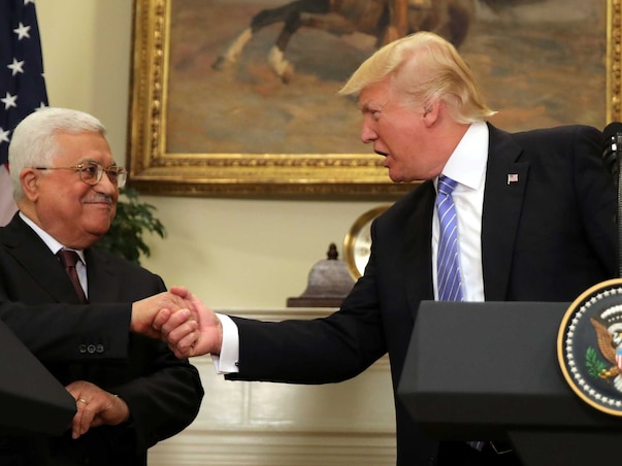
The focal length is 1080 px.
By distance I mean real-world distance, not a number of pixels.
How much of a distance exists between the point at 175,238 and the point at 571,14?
2529 mm

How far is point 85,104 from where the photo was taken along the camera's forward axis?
20.2ft

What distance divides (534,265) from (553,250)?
2.4 inches

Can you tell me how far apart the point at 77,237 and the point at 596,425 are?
79.4 inches

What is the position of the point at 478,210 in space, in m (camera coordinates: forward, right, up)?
(2.75, 0.43, 0.06)

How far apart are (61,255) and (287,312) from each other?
7.40ft

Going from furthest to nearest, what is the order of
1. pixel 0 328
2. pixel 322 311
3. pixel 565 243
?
1. pixel 322 311
2. pixel 565 243
3. pixel 0 328

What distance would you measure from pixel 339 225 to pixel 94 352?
3.24 meters

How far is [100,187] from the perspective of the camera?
335 centimetres

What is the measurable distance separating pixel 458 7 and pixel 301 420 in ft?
7.93

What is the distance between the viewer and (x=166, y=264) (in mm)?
6059

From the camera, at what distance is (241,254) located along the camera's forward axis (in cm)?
605

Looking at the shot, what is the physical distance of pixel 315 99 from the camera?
5998 millimetres

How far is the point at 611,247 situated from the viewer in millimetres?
2536

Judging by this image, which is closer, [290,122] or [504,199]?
[504,199]

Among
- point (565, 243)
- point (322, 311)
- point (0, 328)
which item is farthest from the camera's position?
point (322, 311)

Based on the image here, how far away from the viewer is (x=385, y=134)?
305 centimetres

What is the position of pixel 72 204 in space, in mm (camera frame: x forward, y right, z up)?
(3305, -720, 86)

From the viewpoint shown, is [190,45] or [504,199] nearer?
[504,199]

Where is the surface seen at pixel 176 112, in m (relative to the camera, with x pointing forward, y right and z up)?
(6.04, -0.74, 0.67)

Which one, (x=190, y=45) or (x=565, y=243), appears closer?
(x=565, y=243)

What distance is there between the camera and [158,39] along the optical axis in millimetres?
6093

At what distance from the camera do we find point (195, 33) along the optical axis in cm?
612
